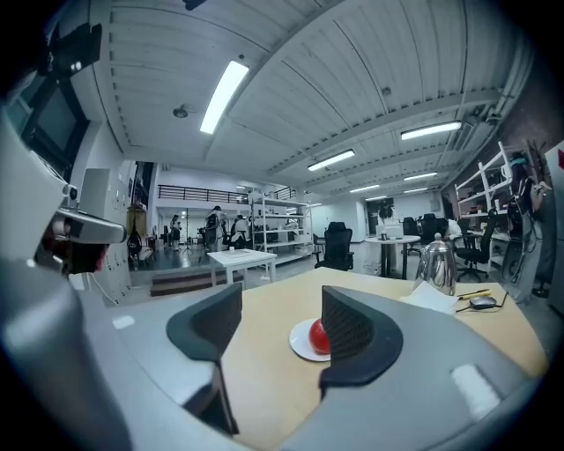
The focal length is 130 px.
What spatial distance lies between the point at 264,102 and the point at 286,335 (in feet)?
7.98

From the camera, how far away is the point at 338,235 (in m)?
2.20

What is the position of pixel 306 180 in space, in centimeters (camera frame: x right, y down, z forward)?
(89.4, -157.9, 489.7)

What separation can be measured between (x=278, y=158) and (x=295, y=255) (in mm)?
2810

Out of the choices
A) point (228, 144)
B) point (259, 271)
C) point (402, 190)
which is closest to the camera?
point (228, 144)

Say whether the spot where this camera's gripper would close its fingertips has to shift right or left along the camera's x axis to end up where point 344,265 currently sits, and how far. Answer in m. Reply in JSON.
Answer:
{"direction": "right", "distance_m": 0.942}

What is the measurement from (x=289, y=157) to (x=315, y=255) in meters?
3.37

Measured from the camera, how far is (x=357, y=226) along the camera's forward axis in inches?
179.37

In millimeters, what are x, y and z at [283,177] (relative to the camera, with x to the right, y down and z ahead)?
(21, -1515, 4435)

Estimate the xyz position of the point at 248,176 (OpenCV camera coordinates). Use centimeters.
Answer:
(-97.7, -130.5, 368.6)

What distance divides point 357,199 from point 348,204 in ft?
1.34

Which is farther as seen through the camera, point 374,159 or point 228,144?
point 374,159

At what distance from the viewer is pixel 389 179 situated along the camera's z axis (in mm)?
4197

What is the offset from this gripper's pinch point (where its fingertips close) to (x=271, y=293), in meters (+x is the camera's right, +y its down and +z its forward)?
(-0.042, 0.273, 0.451)

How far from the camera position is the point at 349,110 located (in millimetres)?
1662

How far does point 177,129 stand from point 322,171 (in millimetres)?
3986

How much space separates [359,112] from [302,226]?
12.092 ft

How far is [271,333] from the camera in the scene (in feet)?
1.01

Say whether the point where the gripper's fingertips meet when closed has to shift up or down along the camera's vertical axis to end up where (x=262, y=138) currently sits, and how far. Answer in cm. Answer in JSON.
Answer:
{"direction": "up", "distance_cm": 173.6}

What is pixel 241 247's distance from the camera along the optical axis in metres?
3.57

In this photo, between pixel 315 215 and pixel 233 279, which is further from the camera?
pixel 315 215

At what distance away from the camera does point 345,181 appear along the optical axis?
4.58 meters

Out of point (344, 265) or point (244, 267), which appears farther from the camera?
point (344, 265)

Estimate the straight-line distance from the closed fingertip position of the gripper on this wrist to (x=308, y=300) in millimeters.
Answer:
468

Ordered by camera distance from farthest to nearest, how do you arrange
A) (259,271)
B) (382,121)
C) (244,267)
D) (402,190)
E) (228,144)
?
(402,190)
(259,271)
(228,144)
(382,121)
(244,267)

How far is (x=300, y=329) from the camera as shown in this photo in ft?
1.00

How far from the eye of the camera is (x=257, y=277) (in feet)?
9.21
